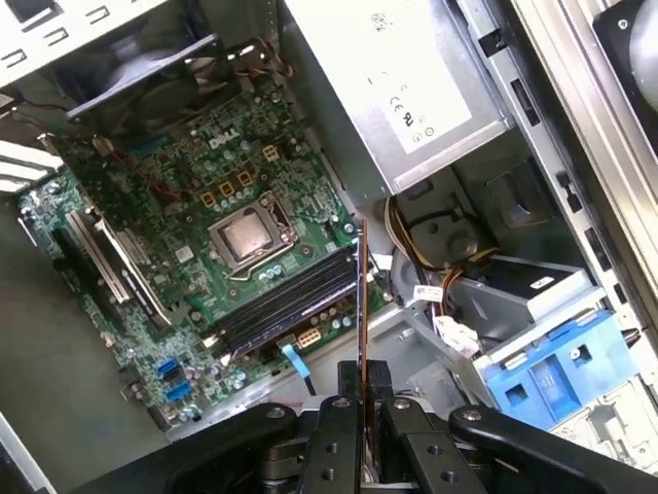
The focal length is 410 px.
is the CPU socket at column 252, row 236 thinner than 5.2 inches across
Yes.
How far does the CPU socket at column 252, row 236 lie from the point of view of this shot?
14.1 inches.
